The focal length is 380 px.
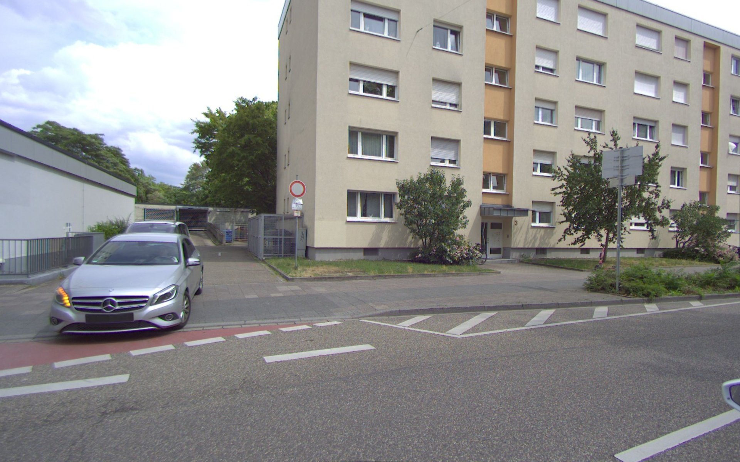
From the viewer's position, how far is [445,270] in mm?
13558

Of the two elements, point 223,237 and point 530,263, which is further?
point 223,237

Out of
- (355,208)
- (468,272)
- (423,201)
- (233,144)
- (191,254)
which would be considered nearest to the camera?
(191,254)

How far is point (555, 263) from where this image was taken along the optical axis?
17.9 metres

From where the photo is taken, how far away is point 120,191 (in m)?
25.4

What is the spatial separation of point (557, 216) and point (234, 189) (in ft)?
70.1

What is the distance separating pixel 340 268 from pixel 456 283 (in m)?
4.26

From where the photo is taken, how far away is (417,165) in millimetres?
18371

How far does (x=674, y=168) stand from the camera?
2648 centimetres

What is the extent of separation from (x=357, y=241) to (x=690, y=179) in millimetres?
24911

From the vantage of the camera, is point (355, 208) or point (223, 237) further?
point (223, 237)

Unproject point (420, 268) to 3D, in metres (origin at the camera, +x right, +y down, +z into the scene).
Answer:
(1.66, 1.15, 13.26)

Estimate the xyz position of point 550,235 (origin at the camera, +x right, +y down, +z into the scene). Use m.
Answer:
(10.16, 0.12, 21.68)

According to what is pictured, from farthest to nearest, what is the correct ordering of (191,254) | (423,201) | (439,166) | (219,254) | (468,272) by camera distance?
(219,254), (439,166), (423,201), (468,272), (191,254)

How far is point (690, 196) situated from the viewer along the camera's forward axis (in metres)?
26.5

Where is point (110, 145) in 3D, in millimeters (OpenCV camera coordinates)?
(-41544, -13489, 60065)

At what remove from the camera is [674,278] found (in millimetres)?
10997

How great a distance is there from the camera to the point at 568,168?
59.2 ft

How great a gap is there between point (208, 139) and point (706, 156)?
36.5 meters

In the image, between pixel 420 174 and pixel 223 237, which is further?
pixel 223 237

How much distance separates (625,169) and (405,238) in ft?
31.8

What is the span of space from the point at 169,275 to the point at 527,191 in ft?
62.9

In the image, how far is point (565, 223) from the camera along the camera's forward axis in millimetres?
22128
